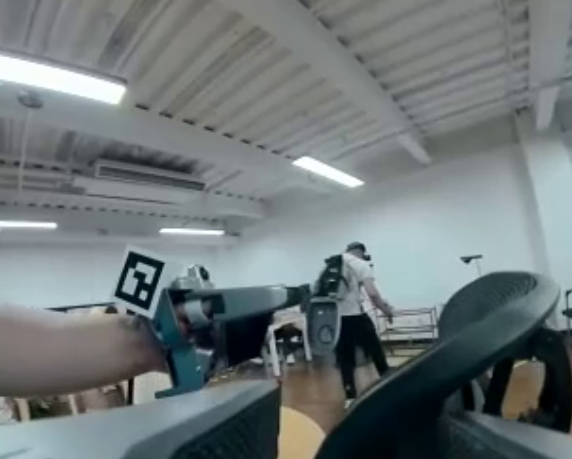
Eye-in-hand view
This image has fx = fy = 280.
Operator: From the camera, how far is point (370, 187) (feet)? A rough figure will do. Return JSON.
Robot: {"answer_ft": 13}
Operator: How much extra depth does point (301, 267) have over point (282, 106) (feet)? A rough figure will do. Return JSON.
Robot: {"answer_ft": 5}
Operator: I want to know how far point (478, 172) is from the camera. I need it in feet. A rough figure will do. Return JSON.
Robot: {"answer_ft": 10}
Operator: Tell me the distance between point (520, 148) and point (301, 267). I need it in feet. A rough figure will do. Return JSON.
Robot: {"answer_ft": 12}
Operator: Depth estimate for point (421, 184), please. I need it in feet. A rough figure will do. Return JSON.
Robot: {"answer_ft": 12}
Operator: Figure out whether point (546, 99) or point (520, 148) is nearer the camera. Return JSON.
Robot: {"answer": "point (546, 99)"}
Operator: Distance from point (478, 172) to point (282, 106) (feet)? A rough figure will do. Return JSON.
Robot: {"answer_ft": 9}
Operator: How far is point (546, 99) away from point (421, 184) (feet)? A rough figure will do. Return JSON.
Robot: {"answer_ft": 6}
